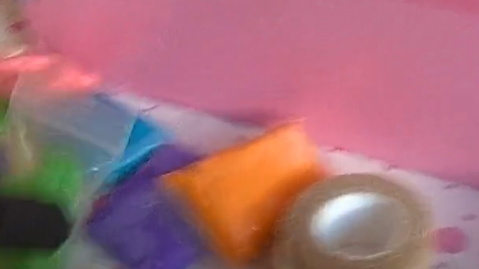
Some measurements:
Input: Scanning the photo from its left edge to its right, does the centre come after or before the purple bag at (x=144, y=232)?
Output: after
Input: For the longest reach from an image edge to the purple bag at (x=144, y=232), should the arm enter from the right or left edge?
Output: right
